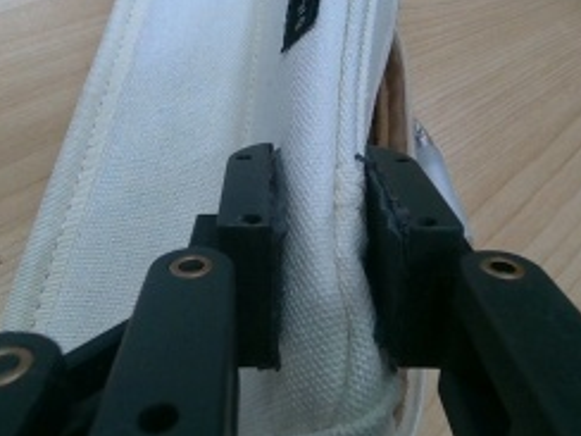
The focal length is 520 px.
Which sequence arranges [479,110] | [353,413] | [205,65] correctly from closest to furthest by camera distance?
1. [353,413]
2. [205,65]
3. [479,110]

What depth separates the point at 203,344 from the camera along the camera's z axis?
6.1 cm

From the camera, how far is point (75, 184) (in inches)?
6.52

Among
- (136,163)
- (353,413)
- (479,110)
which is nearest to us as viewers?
(353,413)

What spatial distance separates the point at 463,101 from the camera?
0.225 m

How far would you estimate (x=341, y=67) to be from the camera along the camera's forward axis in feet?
0.383

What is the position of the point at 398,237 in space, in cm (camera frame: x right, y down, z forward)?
(1.7, 0.3, 8.2)

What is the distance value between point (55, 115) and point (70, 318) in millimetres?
76

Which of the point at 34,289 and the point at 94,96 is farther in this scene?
the point at 94,96

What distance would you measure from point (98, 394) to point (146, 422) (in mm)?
17

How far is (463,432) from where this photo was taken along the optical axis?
7.4 cm

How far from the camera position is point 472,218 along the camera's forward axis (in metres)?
0.197

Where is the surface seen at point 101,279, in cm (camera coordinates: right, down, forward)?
(-5.5, 1.8, 15.0)

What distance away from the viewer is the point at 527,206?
0.205 metres

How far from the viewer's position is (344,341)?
0.089 metres

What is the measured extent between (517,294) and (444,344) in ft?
0.058

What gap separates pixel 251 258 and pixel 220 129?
108 millimetres

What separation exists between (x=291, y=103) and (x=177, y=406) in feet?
0.258

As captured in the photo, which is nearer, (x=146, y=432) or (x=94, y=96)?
(x=146, y=432)

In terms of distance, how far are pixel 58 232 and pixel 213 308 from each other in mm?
109

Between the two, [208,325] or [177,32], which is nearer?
[208,325]

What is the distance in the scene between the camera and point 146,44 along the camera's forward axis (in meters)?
0.194

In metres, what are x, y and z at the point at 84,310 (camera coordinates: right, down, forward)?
(-0.057, 0.026, 0.144)
